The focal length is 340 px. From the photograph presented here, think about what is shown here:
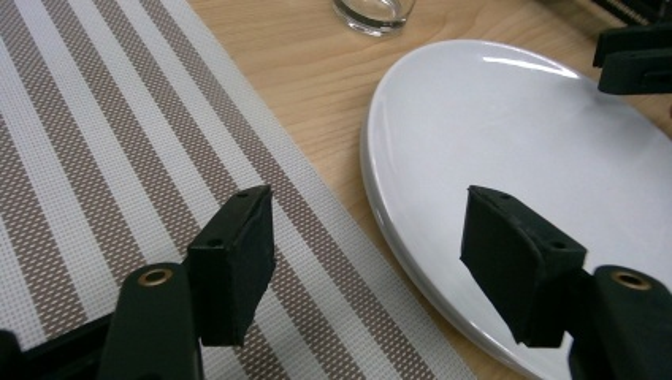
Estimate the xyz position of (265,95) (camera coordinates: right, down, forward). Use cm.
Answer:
(-3.8, -5.2, 18.8)

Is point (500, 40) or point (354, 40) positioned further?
point (500, 40)

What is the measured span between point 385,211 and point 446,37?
0.191m

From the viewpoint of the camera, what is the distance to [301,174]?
0.166 m

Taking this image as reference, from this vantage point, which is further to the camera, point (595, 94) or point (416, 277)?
point (595, 94)

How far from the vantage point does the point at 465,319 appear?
12.5cm

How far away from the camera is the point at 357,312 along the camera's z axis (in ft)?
0.452

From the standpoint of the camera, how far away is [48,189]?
13.3cm

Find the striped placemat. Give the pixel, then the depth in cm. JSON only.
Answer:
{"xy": [119, 143], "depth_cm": 15.1}

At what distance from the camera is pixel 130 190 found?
141 millimetres

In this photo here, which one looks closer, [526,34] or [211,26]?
[211,26]

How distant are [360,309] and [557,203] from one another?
13.6cm

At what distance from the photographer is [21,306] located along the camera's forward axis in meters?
0.112

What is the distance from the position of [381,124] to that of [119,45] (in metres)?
0.145

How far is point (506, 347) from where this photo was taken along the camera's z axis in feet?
0.383

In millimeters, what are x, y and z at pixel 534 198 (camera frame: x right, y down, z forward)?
(112, 5, 193)

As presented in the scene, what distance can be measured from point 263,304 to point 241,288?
0.206 feet

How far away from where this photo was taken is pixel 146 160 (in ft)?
0.492
